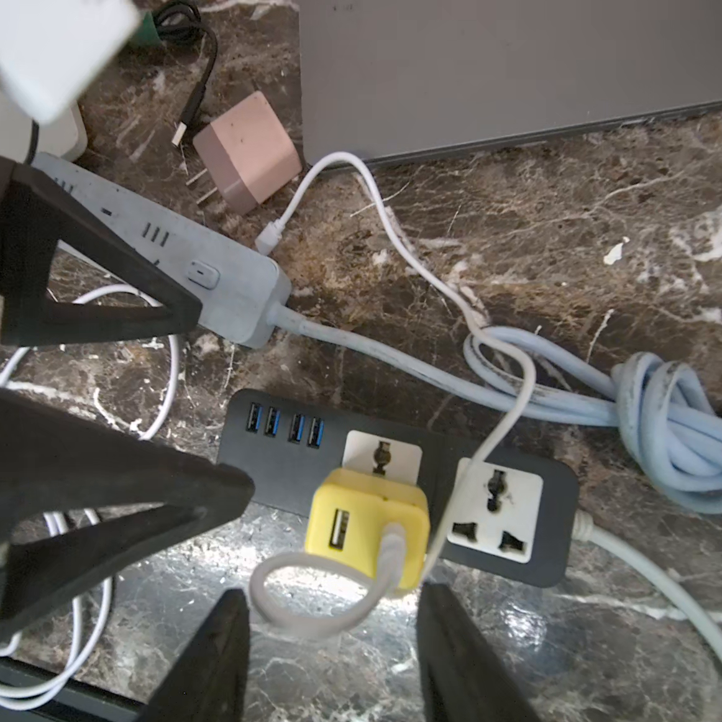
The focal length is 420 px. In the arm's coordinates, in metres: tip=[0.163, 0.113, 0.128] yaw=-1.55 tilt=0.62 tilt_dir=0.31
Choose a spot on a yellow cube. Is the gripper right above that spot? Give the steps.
Yellow cube: at (363, 532)
Going straight down, the gripper lands at: (366, 547)
Offset right in the image ≈ -0.001 m
Offset up in the image ≈ 0.005 m
Image right, in the arm's axes = (cos(yaw), sin(yaw)) = (cos(-1.55), sin(-1.55)) = (0.021, -1.000)
Image up, in the arm's axes = (-sin(yaw), cos(yaw)) = (1.000, 0.021)
Move = offset right × image right + offset up × image up = -0.001 × (0.021, -1.000) + 0.005 × (1.000, 0.021) = (0.005, 0.001) m
Target = tip + move = (0.163, 0.113) + (0.005, 0.001) = (0.168, 0.114) m
Distance to move = √(0.005² + 0.001²) = 0.005 m
Lined up (within 0.02 m)? 0.005 < 0.02, so yes
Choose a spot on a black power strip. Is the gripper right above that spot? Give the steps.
Black power strip: at (290, 471)
Going straight down, the gripper lands at: (366, 547)
Offset right in the image ≈ -0.041 m
Offset up in the image ≈ 0.019 m
Image right, in the arm's axes = (cos(yaw), sin(yaw)) = (cos(-1.55), sin(-1.55)) = (0.021, -1.000)
Image up, in the arm's axes = (-sin(yaw), cos(yaw)) = (1.000, 0.021)
Move = offset right × image right + offset up × image up = -0.041 × (0.021, -1.000) + 0.019 × (1.000, 0.021) = (0.018, 0.041) m
Target = tip + move = (0.163, 0.113) + (0.018, 0.041) = (0.181, 0.154) m
Distance to move = √(0.018² + 0.041²) = 0.045 m
Lined up (within 0.02 m)? 0.045 ≥ 0.02, so no
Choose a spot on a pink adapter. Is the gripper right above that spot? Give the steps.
Pink adapter: at (247, 155)
Going straight down, the gripper lands at: (366, 547)
Offset right in the image ≈ -0.067 m
Offset up in the image ≈ 0.169 m
Image right, in the arm's axes = (cos(yaw), sin(yaw)) = (cos(-1.55), sin(-1.55)) = (0.021, -1.000)
Image up, in the arm's axes = (-sin(yaw), cos(yaw)) = (1.000, 0.021)
Move = offset right × image right + offset up × image up = -0.067 × (0.021, -1.000) + 0.169 × (1.000, 0.021) = (0.168, 0.071) m
Target = tip + move = (0.163, 0.113) + (0.168, 0.071) = (0.331, 0.184) m
Distance to move = √(0.168² + 0.071²) = 0.182 m
Lined up (within 0.02 m)? 0.182 ≥ 0.02, so no
